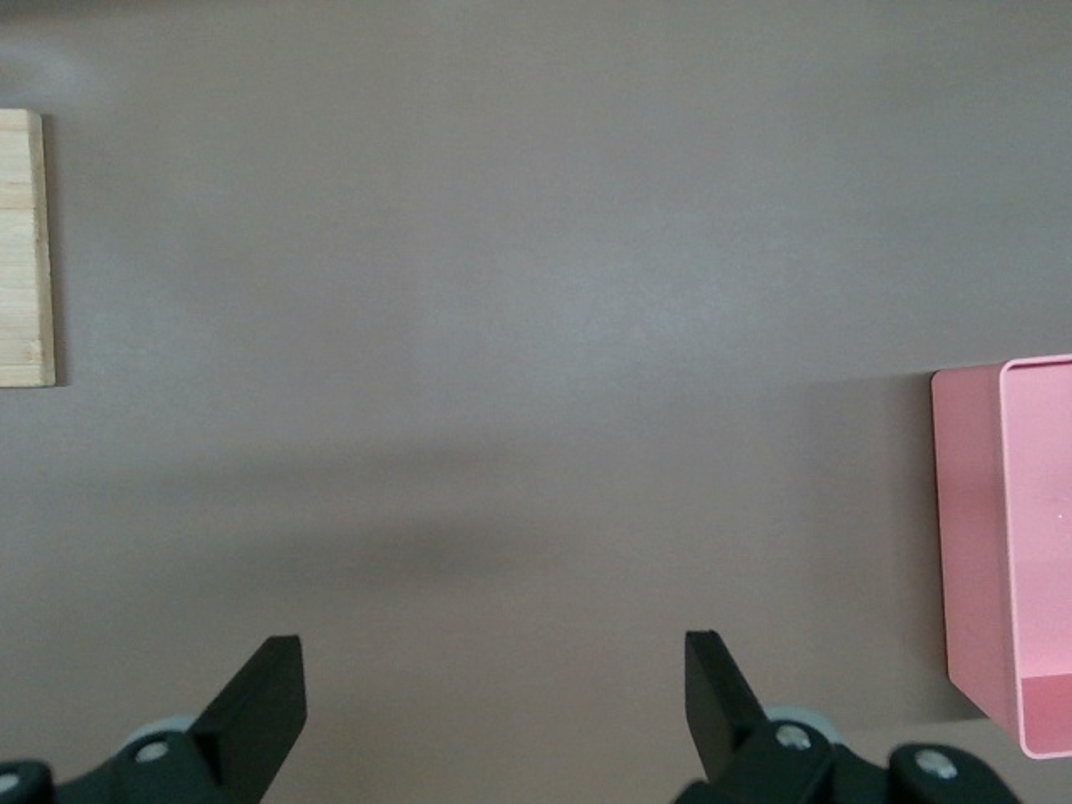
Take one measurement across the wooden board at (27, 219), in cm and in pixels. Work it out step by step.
True size ≈ 23.8 cm
Edge pixels: (27, 111), (27, 386)
Apparent size = 386 - 111 = 275 px
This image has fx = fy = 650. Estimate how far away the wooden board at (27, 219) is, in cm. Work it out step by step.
Distance from the camera = focal length * true size / apparent size = 650 * 23.8 / 275 = 56.3 cm
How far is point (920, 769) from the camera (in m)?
0.09
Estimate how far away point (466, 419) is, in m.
0.59
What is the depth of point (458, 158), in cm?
57.7
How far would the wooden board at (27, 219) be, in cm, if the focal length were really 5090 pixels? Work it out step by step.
Distance from the camera = focal length * true size / apparent size = 5090 * 23.8 / 275 = 440.5 cm
